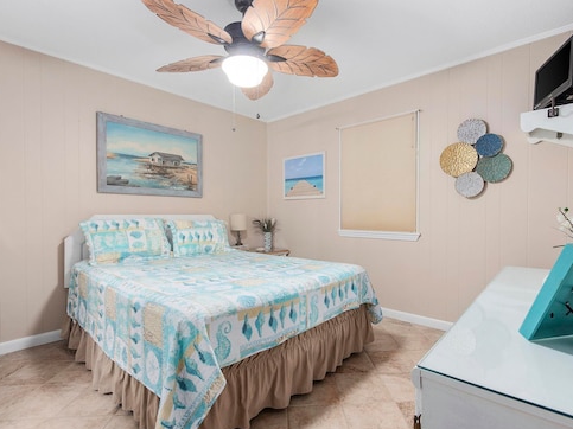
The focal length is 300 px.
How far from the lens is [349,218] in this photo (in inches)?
141

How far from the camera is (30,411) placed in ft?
6.08

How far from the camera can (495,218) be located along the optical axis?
8.18 feet

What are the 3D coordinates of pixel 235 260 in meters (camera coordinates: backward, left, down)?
(-2.90, 0.47, 0.44)

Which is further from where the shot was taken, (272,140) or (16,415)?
(272,140)

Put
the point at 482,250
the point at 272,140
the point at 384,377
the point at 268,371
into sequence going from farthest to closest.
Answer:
the point at 272,140 → the point at 482,250 → the point at 384,377 → the point at 268,371

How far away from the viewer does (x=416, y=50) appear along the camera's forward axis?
2.52 metres

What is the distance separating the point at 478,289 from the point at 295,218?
236cm

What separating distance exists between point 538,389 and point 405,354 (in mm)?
2056

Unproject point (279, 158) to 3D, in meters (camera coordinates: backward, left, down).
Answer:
(-4.40, 0.08, -0.83)

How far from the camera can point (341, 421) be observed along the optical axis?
5.49ft

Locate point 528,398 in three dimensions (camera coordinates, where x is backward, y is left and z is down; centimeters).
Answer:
(-54, -47, 36)

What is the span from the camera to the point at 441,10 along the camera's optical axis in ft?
6.58

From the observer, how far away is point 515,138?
2371mm

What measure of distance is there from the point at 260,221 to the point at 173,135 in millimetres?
1631

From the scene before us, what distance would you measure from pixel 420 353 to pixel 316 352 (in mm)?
1028

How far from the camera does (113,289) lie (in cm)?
193

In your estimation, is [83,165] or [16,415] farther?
[83,165]

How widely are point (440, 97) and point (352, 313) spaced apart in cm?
222

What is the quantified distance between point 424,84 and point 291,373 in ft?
9.48

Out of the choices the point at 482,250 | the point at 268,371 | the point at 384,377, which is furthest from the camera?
the point at 482,250

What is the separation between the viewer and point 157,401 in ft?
4.96

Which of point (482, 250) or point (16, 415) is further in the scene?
point (482, 250)
